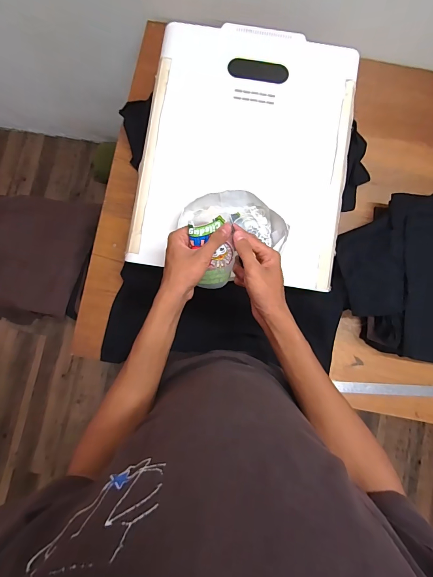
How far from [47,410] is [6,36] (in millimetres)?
1771

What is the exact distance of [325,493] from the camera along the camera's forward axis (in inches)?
9.58

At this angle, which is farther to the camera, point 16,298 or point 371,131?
point 16,298

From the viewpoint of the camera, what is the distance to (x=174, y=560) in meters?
0.181

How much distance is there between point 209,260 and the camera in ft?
1.475

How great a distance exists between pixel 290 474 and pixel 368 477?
0.619 ft

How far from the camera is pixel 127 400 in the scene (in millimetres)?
399

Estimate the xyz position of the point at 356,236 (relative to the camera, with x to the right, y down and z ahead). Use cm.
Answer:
(32.7, -12.0, 71.8)

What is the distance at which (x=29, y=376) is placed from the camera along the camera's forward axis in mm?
1486

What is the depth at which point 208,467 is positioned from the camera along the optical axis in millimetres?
248

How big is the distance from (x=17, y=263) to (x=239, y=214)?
0.817 meters

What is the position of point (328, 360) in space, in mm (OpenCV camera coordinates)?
(266, 172, 732)

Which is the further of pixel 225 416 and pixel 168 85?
pixel 168 85

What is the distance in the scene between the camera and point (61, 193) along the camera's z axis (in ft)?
5.209

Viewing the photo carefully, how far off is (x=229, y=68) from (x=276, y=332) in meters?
0.544

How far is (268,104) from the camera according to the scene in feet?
2.039

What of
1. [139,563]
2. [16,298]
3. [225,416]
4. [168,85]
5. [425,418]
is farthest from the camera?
[16,298]

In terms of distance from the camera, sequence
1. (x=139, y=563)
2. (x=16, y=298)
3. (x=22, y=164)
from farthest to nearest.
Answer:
(x=22, y=164), (x=16, y=298), (x=139, y=563)

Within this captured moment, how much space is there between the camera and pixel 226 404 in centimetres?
32.9

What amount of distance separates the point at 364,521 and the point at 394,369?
0.609m

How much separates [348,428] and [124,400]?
0.956 feet

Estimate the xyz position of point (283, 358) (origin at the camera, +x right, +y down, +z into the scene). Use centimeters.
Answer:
(9.4, 9.8, 42.9)
